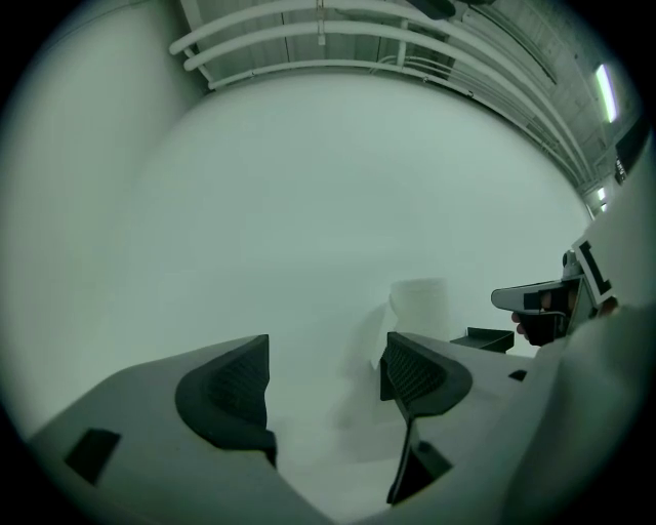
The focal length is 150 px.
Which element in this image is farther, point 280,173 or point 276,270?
point 280,173

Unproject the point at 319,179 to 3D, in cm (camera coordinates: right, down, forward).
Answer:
(-2.1, -17.5, 31.1)

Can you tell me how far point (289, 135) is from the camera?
372mm

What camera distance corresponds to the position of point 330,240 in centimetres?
26.6

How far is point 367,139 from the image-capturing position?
0.361 metres

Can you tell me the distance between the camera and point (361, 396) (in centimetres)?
19.1

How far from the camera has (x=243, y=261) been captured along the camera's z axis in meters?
0.256

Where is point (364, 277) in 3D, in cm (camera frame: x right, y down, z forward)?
(5.7, 2.7, 24.6)

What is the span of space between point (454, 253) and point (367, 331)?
229 mm

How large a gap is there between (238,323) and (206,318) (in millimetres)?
69

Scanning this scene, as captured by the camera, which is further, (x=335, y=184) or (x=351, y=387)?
(x=335, y=184)

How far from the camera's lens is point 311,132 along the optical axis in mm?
374

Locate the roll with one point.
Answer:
[419,309]

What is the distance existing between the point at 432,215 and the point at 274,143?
44.9cm

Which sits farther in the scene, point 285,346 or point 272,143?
point 272,143

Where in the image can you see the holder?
[485,339]

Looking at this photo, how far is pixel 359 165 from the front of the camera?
0.325m

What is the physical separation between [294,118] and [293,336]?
63.4cm

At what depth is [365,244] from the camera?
0.264 meters
